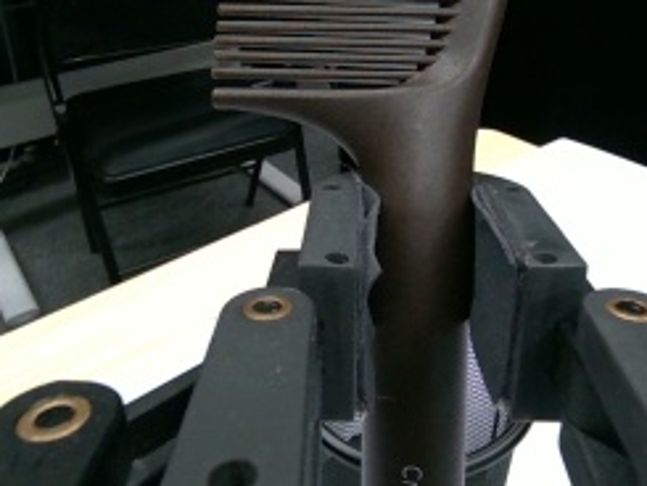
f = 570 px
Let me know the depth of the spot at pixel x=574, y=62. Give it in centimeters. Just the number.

123.8

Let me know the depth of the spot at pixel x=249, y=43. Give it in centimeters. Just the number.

10.3

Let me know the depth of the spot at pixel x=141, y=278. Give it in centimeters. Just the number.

43.7

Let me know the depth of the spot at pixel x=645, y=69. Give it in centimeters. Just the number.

108.6

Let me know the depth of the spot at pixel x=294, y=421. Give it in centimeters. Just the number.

5.6

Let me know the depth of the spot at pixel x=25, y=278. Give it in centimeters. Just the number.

143.4

